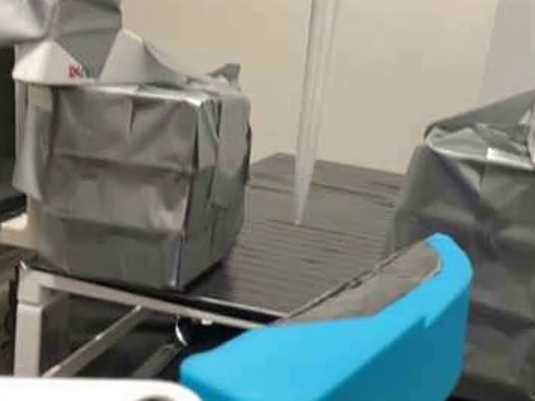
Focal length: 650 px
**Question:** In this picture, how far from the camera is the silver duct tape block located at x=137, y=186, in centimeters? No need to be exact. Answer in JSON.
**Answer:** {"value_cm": 37}

